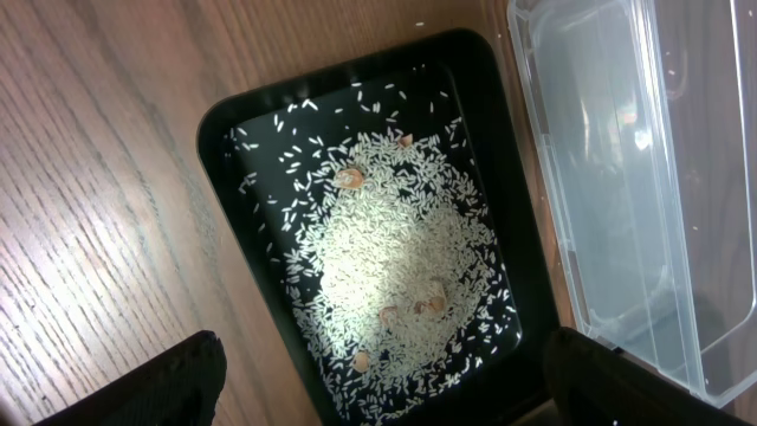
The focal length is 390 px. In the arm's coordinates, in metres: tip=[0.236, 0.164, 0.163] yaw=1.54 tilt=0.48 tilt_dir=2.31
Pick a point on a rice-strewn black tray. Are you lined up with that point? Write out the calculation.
Rice-strewn black tray: pixel (445, 64)
Spot straight below the gripper: (289, 230)
Error right in the picture ≈ 0.110 m
Error up in the picture ≈ 0.116 m
Picture right, in the arm's axes = (cos(yaw), sin(yaw)) = (cos(1.54), sin(1.54)) = (0.031, 1.000)
Picture up, in the arm's axes = (-sin(yaw), cos(yaw)) = (-1.000, 0.031)
Move = error right × picture right + error up × picture up = 0.110 × (0.031, 1.000) + 0.116 × (-1.000, 0.031) = (-0.113, 0.114) m
Target = tip + move = (0.236, 0.164) + (-0.113, 0.114) = (0.123, 0.278) m
Length of the move = √((-0.113)² + 0.114²) = 0.161 m
Lined up (within 0.02 m)? 0.161 ≥ 0.02, so no
